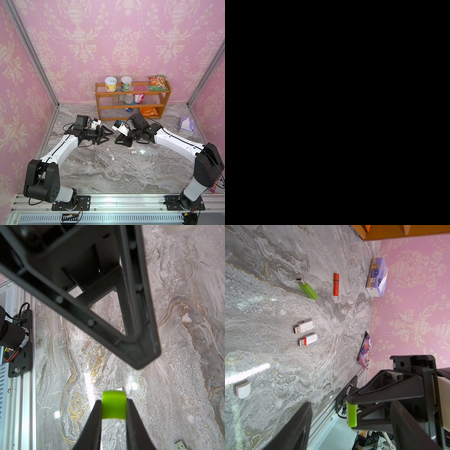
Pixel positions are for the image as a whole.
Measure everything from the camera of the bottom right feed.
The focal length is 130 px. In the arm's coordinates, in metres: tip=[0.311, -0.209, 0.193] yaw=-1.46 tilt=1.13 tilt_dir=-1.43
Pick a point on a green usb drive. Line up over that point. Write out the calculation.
Green usb drive: at (308, 290)
Going straight down, the gripper lands at: (227, 350)
Error right in the image ~ 0.142 m
Error up in the image ~ 0.056 m
Image right, in the arm's axes = (cos(yaw), sin(yaw)) = (cos(-1.46), sin(-1.46)) = (0.111, -0.994)
Image up, in the arm's axes = (-sin(yaw), cos(yaw)) = (0.994, 0.111)
Move = error right * image right + error up * image up = 0.142 * (0.111, -0.994) + 0.056 * (0.994, 0.111) = (0.071, -0.135) m
New position = tip + move = (0.311, -0.209) + (0.071, -0.135) = (0.382, -0.344) m
Distance to move = sqrt(0.071**2 + (-0.135)**2) = 0.153 m
Already lined up (within 0.02 m)? 0.153 >= 0.02, so no
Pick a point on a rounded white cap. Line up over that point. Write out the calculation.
Rounded white cap: at (242, 389)
Going straight down, the gripper lands at: (227, 350)
Error right in the image ~ -0.005 m (as if seen from straight overhead; perspective puts the point's pixel right of the landing spot)
Error up in the image ~ -0.058 m
Image right, in the arm's axes = (cos(yaw), sin(yaw)) = (cos(-1.46), sin(-1.46)) = (0.111, -0.994)
Image up, in the arm's axes = (-sin(yaw), cos(yaw)) = (0.994, 0.111)
Move = error right * image right + error up * image up = -0.005 * (0.111, -0.994) + (-0.058) * (0.994, 0.111) = (-0.058, -0.001) m
New position = tip + move = (0.311, -0.209) + (-0.058, -0.001) = (0.253, -0.210) m
Distance to move = sqrt((-0.058)**2 + (-0.001)**2) = 0.058 m
Already lined up (within 0.02 m)? 0.058 >= 0.02, so no
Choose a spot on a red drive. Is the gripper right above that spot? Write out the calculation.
Red drive: at (336, 284)
Going straight down, the gripper lands at: (227, 350)
Error right in the image ~ 0.260 m
Error up in the image ~ 0.059 m
Image right, in the arm's axes = (cos(yaw), sin(yaw)) = (cos(-1.46), sin(-1.46)) = (0.111, -0.994)
Image up, in the arm's axes = (-sin(yaw), cos(yaw)) = (0.994, 0.111)
Move = error right * image right + error up * image up = 0.260 * (0.111, -0.994) + 0.059 * (0.994, 0.111) = (0.088, -0.252) m
New position = tip + move = (0.311, -0.209) + (0.088, -0.252) = (0.399, -0.461) m
Distance to move = sqrt(0.088**2 + (-0.252)**2) = 0.267 m
Lined up (within 0.02 m)? 0.267 >= 0.02, so no
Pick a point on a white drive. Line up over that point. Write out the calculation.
White drive: at (305, 326)
Going straight down, the gripper lands at: (227, 350)
Error right in the image ~ 0.126 m
Error up in the image ~ -0.012 m (as if seen from straight overhead; perspective puts the point's pixel above the landing spot)
Image right, in the arm's axes = (cos(yaw), sin(yaw)) = (cos(-1.46), sin(-1.46)) = (0.111, -0.994)
Image up, in the arm's axes = (-sin(yaw), cos(yaw)) = (0.994, 0.111)
Move = error right * image right + error up * image up = 0.126 * (0.111, -0.994) + (-0.012) * (0.994, 0.111) = (0.002, -0.127) m
New position = tip + move = (0.311, -0.209) + (0.002, -0.127) = (0.313, -0.336) m
Distance to move = sqrt(0.002**2 + (-0.127)**2) = 0.127 m
Already lined up (within 0.02 m)? 0.127 >= 0.02, so no
